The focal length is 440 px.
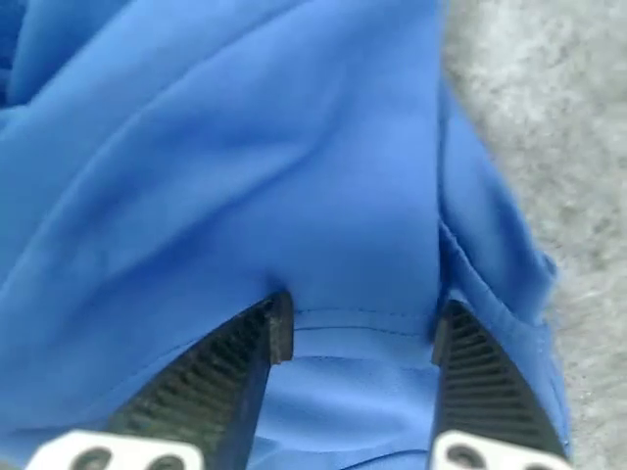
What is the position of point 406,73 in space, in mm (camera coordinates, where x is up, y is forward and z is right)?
(39, 106, 20)

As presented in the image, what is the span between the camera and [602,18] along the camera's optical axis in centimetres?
10.6

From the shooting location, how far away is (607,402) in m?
0.150

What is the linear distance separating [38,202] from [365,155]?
3.32 inches

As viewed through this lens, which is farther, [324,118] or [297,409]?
[297,409]

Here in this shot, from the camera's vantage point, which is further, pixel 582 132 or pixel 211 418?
pixel 582 132

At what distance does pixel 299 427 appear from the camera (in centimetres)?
15.0

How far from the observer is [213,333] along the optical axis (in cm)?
10.7

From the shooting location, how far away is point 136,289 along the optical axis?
133 mm

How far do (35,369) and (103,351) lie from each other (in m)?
0.019

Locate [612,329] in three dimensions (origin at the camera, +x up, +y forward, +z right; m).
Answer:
(-0.029, 0.138, 0.091)

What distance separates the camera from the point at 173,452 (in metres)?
0.074

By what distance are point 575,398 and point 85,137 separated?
0.168 meters

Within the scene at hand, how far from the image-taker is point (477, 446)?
0.241 feet

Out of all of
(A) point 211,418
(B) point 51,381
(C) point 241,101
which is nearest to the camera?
(A) point 211,418

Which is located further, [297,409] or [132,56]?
[297,409]

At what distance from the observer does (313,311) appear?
13.7cm

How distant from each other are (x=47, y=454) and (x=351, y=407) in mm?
97

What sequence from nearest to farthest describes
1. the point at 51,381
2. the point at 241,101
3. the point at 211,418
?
the point at 211,418
the point at 241,101
the point at 51,381

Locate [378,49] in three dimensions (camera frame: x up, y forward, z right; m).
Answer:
(0.043, 0.103, 0.013)

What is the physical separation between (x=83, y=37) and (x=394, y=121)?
0.076 metres

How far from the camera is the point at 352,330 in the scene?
0.136m
